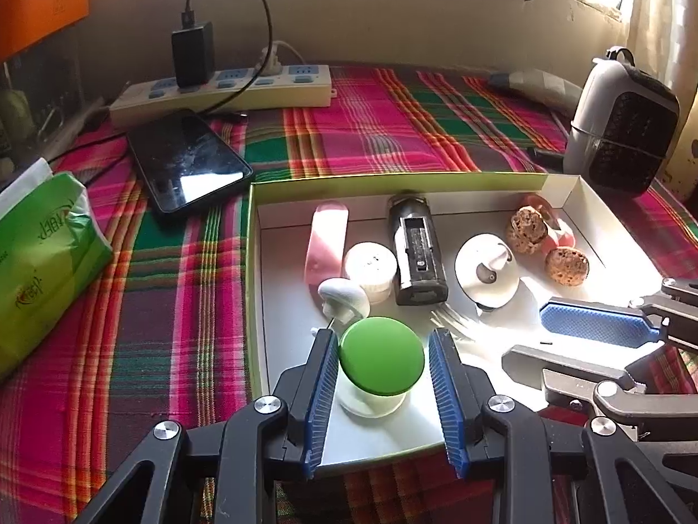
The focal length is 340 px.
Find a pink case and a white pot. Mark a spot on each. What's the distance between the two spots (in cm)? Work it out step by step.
Pink case: pixel (327, 240), depth ≈ 17.1 cm
White pot: pixel (370, 265), depth ≈ 16.9 cm
Gap across the image ≈ 2.5 cm
Depth gap = 17.1 − 16.9 = 0.2 cm
Total distance = √(gap across the image² + depth gap²) = √(2.5² + 0.2²) = 2.5 cm
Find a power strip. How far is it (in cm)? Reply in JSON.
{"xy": [221, 92], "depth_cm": 29.3}
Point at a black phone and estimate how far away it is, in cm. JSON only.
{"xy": [188, 162], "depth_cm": 22.8}
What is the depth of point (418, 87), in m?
0.410
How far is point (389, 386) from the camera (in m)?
0.097
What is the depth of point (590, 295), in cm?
20.0
